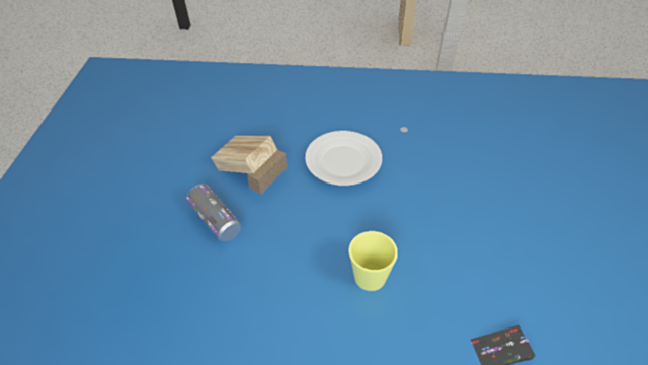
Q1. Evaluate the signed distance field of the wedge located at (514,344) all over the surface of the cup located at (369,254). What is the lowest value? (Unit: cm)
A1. 17.4 centimetres.

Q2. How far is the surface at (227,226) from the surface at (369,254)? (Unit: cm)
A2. 28.0 centimetres.

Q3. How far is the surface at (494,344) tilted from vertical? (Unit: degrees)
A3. 78 degrees.

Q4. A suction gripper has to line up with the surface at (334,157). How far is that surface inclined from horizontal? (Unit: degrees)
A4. 0 degrees.

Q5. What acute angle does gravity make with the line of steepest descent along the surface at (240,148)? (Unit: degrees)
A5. 64 degrees.

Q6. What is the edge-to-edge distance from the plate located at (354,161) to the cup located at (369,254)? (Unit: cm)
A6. 18.6 centimetres.

